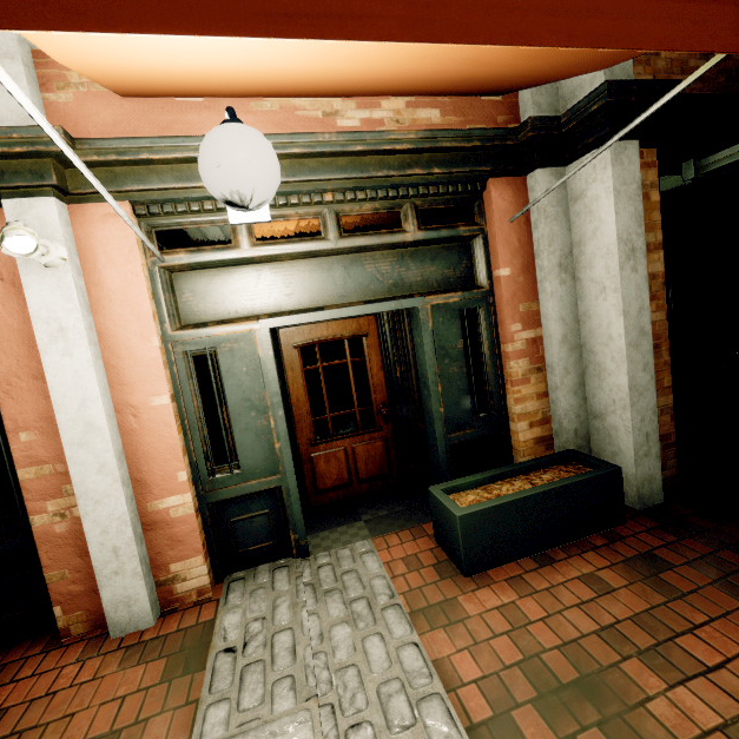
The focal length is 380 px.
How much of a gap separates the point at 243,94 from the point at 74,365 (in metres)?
2.25

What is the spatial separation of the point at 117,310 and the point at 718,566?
4549mm

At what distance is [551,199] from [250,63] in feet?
8.83

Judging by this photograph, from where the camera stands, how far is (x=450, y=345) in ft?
11.8

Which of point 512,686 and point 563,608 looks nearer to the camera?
point 512,686

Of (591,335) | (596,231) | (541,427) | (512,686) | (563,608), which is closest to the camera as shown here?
(512,686)

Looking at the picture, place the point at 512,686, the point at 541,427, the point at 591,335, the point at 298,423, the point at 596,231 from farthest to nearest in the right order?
the point at 298,423
the point at 541,427
the point at 591,335
the point at 596,231
the point at 512,686

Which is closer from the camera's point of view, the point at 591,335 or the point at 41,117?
the point at 41,117

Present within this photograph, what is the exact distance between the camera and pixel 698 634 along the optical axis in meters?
2.08

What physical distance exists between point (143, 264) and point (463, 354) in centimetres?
280

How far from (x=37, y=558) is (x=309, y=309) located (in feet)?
9.31

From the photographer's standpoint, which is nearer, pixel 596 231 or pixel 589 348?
pixel 596 231

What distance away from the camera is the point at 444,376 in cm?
361

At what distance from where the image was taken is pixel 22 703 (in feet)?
7.71

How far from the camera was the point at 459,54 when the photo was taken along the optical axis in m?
1.93

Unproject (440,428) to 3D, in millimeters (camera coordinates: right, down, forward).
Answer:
(670, 555, 3558)

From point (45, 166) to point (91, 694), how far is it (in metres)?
3.29

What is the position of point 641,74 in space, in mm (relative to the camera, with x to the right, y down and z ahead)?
(2309, -2497, 3170)

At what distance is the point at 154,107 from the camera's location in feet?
8.89

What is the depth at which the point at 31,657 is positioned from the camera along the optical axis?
8.89ft

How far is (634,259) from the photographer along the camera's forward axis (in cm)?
310

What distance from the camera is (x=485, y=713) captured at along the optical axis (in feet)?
6.06

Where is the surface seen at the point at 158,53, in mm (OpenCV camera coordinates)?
(-933, -1400, 1669)
